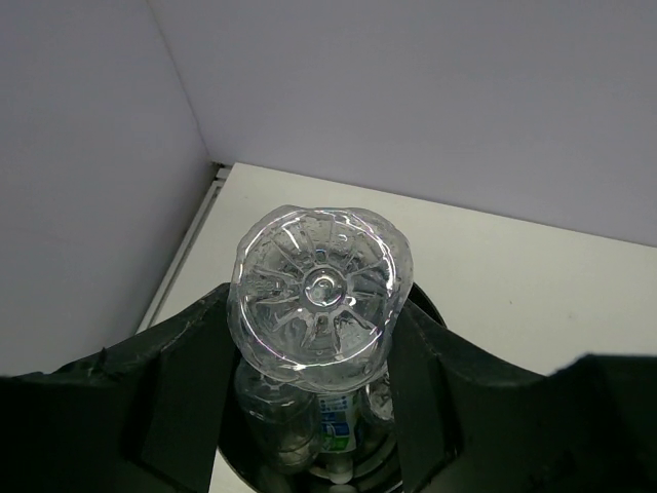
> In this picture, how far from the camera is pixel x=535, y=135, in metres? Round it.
0.49 metres
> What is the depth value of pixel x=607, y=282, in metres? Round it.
0.57 metres
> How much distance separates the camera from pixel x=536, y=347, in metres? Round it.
0.54 metres
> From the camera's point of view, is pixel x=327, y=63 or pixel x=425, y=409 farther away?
Pixel x=327, y=63
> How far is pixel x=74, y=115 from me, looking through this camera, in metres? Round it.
0.43 metres
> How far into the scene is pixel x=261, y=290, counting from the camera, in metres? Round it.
0.14 metres
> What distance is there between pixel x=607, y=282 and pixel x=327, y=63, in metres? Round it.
0.49 metres
